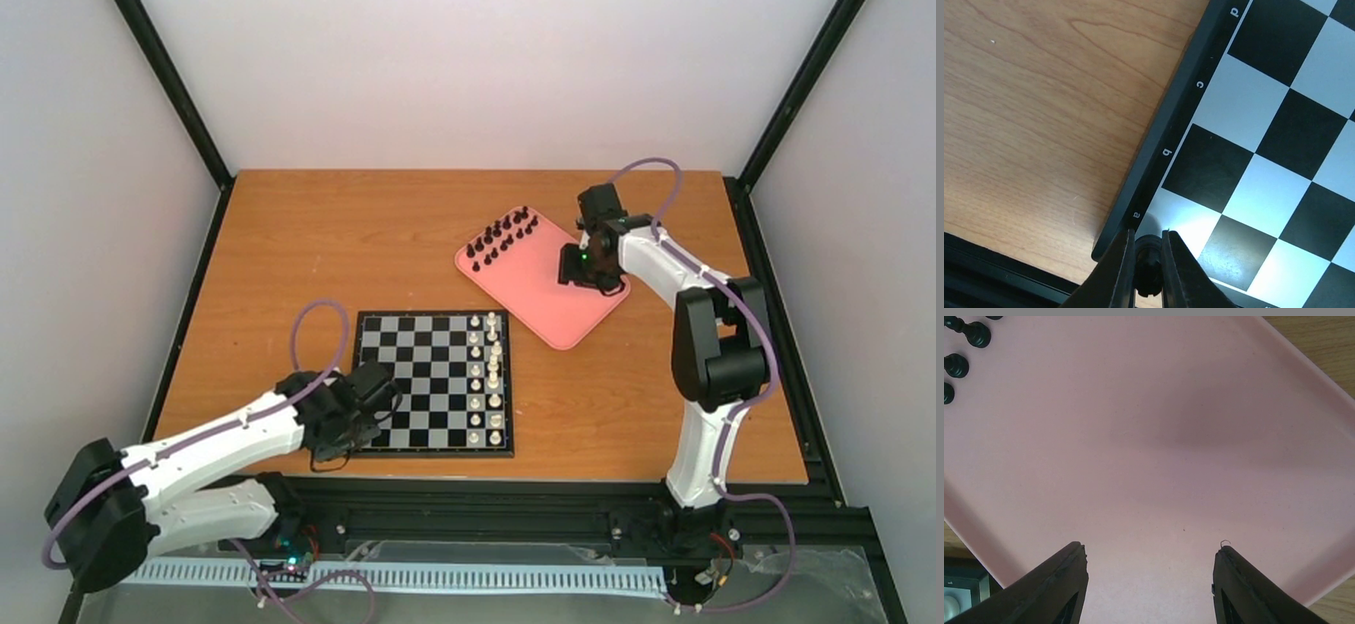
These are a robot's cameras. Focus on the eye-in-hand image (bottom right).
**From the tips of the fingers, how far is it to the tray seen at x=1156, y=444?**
73 mm

